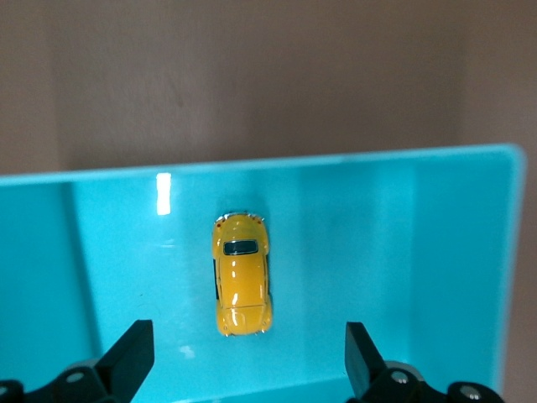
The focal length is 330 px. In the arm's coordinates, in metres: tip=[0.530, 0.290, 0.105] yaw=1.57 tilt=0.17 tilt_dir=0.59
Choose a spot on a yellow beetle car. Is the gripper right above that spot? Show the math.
Yellow beetle car: at (239, 234)
Going straight down, the gripper lands at: (246, 264)
Gap right in the picture ≈ -0.004 m
Gap up in the picture ≈ 0.022 m
Picture right, in the arm's axes = (cos(yaw), sin(yaw)) = (cos(1.57), sin(1.57)) = (0.001, 1.000)
Picture up, in the arm's axes = (-sin(yaw), cos(yaw)) = (-1.000, 0.001)
Move = gap right × picture right + gap up × picture up = -0.004 × (0.001, 1.000) + 0.022 × (-1.000, 0.001) = (-0.022, -0.004) m
New position = tip + move = (0.530, 0.290) + (-0.022, -0.004) = (0.508, 0.286) m
Distance to move = √((-0.022)² + (-0.004)²) = 0.022 m
Lined up (within 0.02 m)? 0.022 ≥ 0.02, so no
